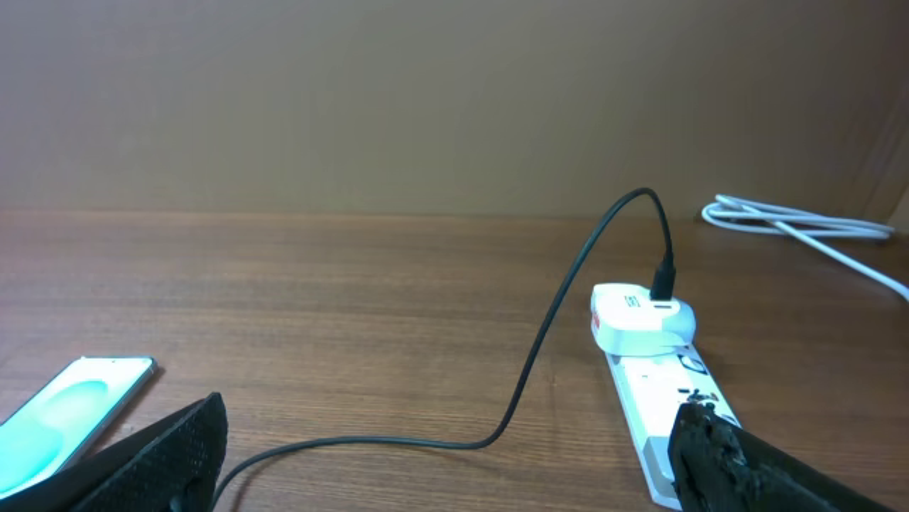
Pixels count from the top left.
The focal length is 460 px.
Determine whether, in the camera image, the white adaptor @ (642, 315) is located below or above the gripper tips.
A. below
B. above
B
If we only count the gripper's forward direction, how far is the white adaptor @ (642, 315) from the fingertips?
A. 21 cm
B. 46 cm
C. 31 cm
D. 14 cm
A
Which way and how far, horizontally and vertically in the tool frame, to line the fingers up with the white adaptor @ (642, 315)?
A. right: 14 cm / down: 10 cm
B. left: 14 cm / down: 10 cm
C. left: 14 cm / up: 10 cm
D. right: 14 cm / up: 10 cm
A
